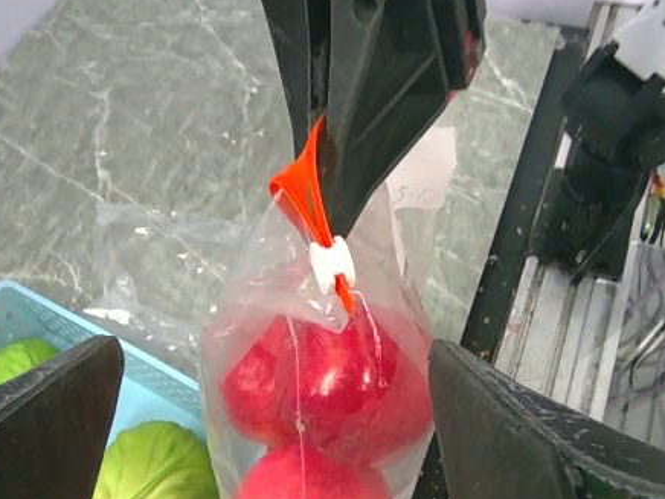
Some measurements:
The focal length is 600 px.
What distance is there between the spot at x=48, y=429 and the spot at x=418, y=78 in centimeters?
Approximately 17.4 centimetres
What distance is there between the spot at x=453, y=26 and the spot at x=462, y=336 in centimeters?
Approximately 35.6 centimetres
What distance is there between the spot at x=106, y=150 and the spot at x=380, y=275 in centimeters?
Approximately 55.4 centimetres
